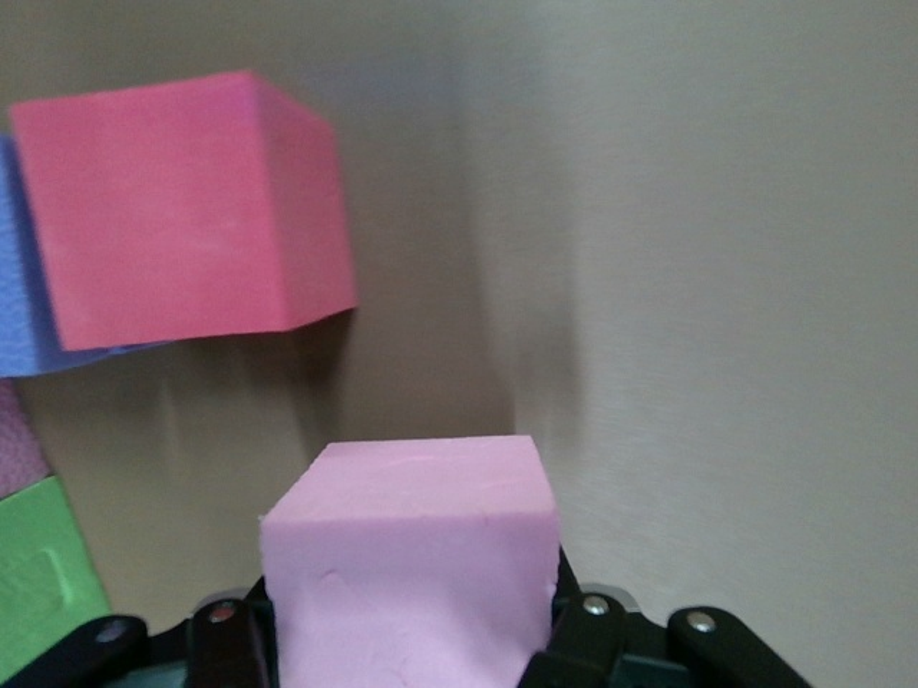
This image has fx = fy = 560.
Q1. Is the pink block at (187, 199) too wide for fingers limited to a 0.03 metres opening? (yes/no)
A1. yes

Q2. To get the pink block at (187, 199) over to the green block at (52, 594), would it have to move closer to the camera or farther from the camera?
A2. farther

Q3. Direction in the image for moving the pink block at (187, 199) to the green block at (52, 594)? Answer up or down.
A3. down

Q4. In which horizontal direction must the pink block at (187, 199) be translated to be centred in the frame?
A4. right

